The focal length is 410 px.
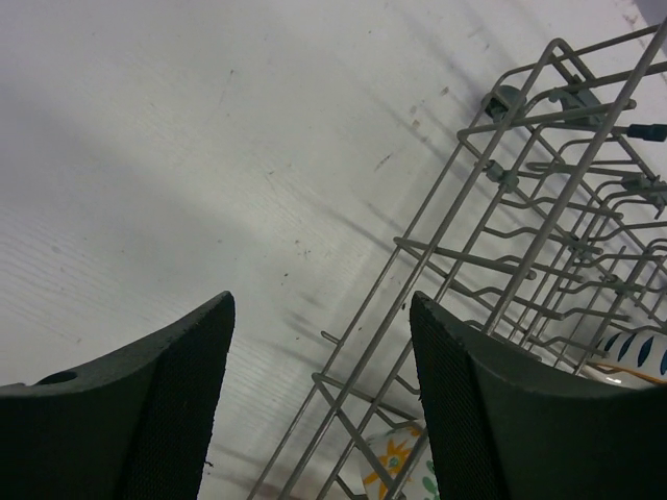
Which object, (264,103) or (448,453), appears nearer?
(448,453)

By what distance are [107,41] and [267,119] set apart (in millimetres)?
105

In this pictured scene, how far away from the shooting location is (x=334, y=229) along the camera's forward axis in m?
0.315

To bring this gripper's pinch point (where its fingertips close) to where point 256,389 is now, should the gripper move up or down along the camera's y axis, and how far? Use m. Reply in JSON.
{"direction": "down", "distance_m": 0.071}

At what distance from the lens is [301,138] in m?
0.298

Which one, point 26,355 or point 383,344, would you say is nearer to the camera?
point 26,355

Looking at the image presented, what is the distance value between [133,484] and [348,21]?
310 millimetres

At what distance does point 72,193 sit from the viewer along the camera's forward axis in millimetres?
255

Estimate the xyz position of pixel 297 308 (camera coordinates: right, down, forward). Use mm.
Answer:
(-34, 37, 311)

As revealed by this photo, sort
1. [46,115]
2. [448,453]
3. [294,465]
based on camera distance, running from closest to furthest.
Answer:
1. [448,453]
2. [46,115]
3. [294,465]

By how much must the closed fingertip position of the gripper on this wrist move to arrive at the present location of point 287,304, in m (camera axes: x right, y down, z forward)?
(-0.034, 0.009, 0.160)

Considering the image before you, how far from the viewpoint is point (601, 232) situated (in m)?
0.388

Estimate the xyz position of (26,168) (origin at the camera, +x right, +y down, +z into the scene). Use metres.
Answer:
(-0.189, -0.055, 0.246)

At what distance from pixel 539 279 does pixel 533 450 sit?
0.343 m

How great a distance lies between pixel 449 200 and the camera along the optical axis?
334mm

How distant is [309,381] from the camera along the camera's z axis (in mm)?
321

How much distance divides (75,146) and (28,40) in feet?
0.206

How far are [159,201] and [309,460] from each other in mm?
220

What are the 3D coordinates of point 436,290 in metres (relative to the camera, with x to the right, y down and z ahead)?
(0.074, 0.025, 0.337)

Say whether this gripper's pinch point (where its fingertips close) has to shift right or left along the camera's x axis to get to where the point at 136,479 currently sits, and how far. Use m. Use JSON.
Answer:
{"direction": "left", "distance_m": 0.031}

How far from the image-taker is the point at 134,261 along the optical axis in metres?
0.272

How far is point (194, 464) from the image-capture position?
0.109 m

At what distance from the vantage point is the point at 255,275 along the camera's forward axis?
0.299 meters

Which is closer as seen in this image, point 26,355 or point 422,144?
point 26,355

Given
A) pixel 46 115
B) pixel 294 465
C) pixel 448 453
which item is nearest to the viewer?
pixel 448 453

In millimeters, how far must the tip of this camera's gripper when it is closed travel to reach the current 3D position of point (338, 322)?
175

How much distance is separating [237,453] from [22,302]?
0.175 metres
